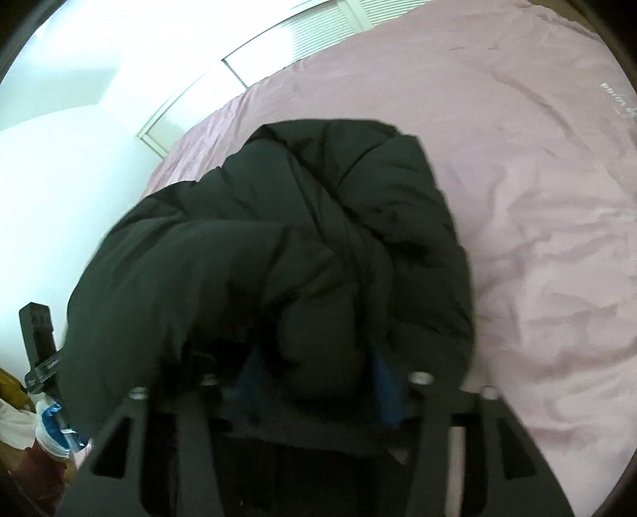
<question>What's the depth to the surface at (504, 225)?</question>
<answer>~150 mm</answer>
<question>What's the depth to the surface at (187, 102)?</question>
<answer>~1015 mm</answer>
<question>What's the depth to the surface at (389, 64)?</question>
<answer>~346 mm</answer>
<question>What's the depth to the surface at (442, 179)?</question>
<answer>~197 mm</answer>
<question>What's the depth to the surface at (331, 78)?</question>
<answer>~453 mm</answer>
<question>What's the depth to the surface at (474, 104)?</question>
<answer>~204 mm</answer>
